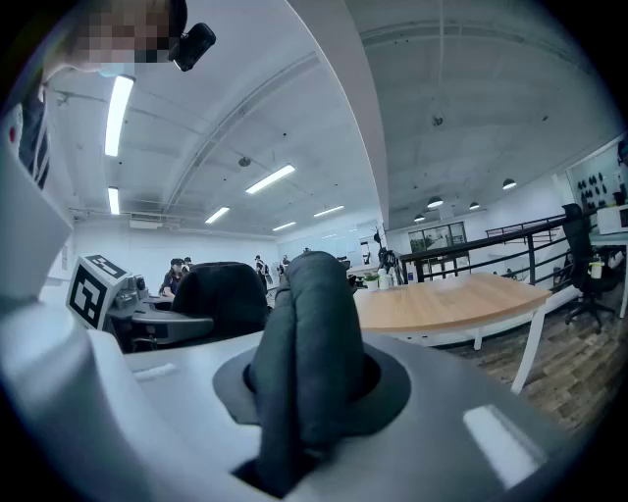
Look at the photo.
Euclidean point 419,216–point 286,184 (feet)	21.5
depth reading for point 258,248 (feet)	23.1
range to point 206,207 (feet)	15.7
